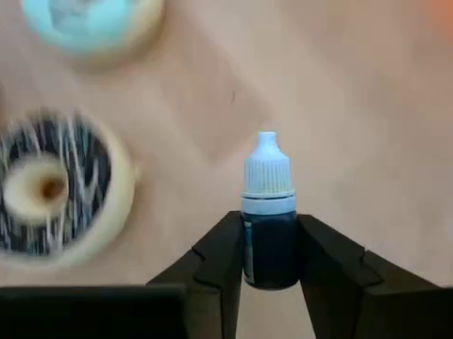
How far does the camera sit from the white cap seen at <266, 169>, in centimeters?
9.1
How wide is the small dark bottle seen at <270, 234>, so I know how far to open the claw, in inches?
0.6
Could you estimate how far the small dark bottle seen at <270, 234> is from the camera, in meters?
0.090
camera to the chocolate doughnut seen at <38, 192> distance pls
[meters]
0.156
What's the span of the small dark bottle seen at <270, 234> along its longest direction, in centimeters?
4.9
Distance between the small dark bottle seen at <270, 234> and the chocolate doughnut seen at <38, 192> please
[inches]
5.1
